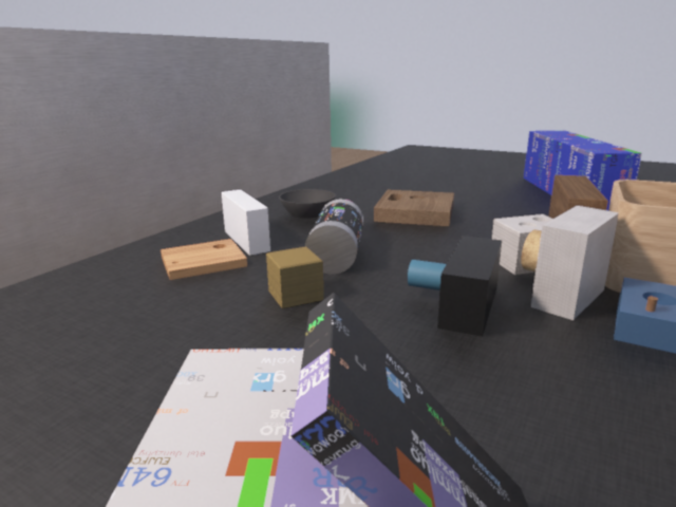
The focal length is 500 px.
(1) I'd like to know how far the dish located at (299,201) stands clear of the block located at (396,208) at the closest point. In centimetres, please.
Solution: 6.3
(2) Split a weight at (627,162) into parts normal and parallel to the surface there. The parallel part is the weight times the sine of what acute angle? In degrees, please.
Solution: 90
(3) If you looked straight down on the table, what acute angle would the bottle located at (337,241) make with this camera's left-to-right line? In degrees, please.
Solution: 83
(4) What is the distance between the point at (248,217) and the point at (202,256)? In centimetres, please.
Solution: 6.9
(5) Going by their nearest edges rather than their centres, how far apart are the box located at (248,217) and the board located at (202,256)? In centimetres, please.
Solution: 0.9
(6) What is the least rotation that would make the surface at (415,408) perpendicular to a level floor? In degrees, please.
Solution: 40
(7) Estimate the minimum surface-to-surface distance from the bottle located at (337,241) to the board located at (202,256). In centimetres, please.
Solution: 7.1
